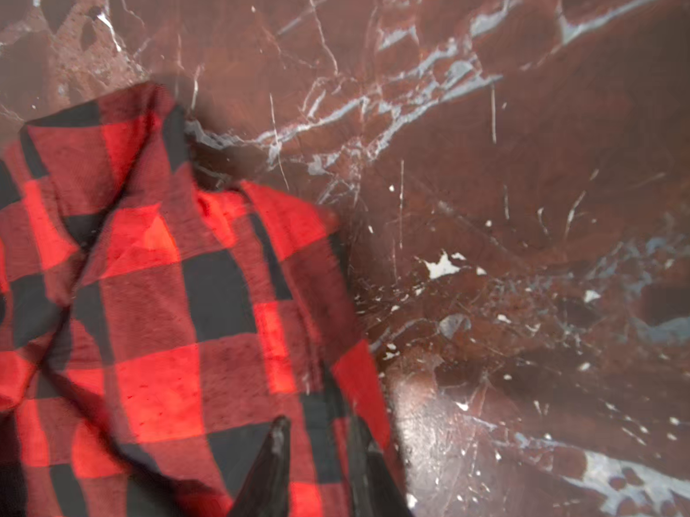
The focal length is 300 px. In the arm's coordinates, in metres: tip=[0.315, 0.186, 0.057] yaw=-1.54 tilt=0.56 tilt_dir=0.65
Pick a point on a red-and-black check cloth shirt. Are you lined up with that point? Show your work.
Red-and-black check cloth shirt: at (128, 313)
Spot straight below the gripper: (346, 372)
Gap right in the image ~ -0.105 m
Gap up in the image ~ 0.023 m
Image right, in the arm's axes = (cos(yaw), sin(yaw)) = (cos(-1.54), sin(-1.54)) = (0.031, -1.000)
Image up, in the arm's axes = (-sin(yaw), cos(yaw)) = (1.000, 0.031)
Move = gap right * image right + gap up * image up = -0.105 * (0.031, -1.000) + 0.023 * (1.000, 0.031) = (0.020, 0.106) m
New position = tip + move = (0.315, 0.186) + (0.020, 0.106) = (0.335, 0.292) m
Length of the move = sqrt(0.020**2 + 0.106**2) = 0.108 m
Lined up (within 0.02 m)? 0.108 >= 0.02, so no
